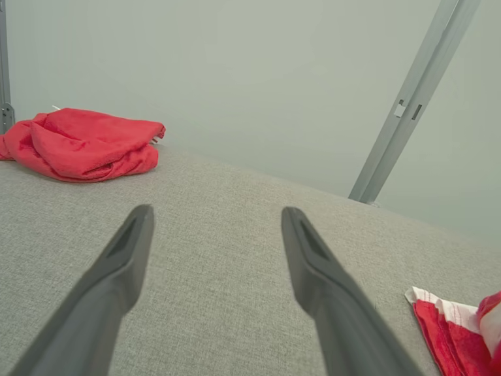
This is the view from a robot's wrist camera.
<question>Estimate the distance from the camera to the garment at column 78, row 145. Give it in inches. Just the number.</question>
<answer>14.9</answer>
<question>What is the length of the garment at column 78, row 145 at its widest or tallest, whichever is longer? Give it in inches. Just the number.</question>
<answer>7.3</answer>
